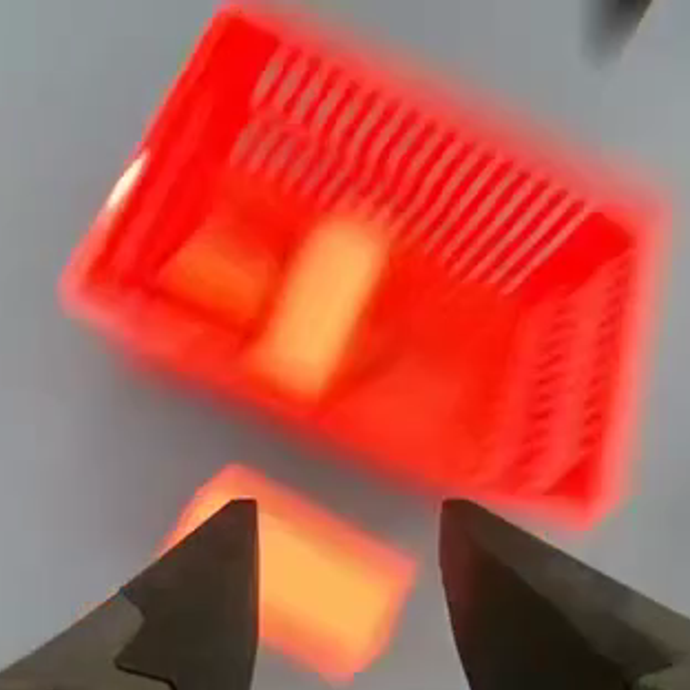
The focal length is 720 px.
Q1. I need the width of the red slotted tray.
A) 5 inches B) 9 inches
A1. A

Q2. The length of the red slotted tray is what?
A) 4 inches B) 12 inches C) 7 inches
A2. C

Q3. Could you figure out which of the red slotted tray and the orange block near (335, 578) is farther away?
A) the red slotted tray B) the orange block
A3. A

